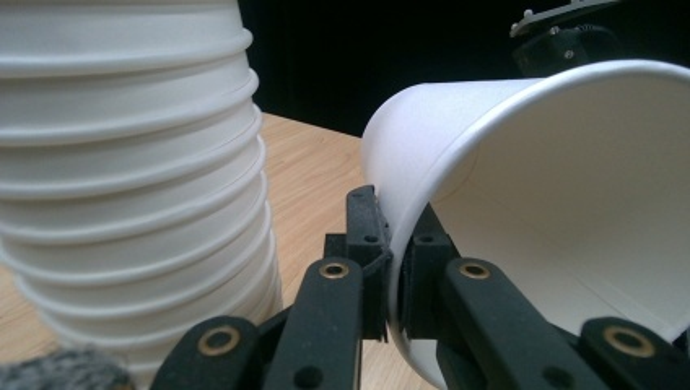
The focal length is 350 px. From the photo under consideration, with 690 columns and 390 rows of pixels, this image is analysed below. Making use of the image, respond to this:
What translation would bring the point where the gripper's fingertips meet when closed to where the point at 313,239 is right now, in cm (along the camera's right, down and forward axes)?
(-4.0, 3.5, 22.3)

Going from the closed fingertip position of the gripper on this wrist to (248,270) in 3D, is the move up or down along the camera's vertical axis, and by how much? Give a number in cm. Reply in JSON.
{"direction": "down", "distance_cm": 2.0}

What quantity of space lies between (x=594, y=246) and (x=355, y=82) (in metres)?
1.206

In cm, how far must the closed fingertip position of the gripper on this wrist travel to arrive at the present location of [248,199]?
4.4

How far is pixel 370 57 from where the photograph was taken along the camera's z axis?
1.193 m

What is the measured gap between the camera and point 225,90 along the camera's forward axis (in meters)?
0.099

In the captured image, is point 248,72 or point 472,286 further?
point 248,72

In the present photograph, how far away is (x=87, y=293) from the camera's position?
0.101 m

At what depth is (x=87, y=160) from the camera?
83mm

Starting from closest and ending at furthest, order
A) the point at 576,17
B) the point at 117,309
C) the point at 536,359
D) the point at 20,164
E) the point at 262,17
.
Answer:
1. the point at 536,359
2. the point at 20,164
3. the point at 117,309
4. the point at 576,17
5. the point at 262,17

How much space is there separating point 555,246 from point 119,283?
174mm

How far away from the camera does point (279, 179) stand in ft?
1.423

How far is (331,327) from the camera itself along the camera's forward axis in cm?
5.7

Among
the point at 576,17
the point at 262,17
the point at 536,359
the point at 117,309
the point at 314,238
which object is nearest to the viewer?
the point at 536,359

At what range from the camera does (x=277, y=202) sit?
391mm

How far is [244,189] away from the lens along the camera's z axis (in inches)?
4.57

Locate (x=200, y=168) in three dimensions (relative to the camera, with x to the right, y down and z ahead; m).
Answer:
(-0.040, -0.008, 0.098)

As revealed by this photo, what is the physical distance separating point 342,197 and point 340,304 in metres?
0.343

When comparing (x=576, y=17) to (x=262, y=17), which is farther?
(x=262, y=17)

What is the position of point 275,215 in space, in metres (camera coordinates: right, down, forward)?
(-0.073, 0.021, 0.368)

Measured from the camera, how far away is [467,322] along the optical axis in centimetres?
6.1

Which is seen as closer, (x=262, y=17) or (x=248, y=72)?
(x=248, y=72)

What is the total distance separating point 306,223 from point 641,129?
29.0cm

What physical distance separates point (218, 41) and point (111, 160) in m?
0.041

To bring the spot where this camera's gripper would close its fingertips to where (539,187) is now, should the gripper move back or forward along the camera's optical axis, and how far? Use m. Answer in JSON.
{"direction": "forward", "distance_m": 0.057}

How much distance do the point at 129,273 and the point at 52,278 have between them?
0.020 metres

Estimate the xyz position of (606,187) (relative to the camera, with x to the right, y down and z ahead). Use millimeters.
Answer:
(101, -3, 136)
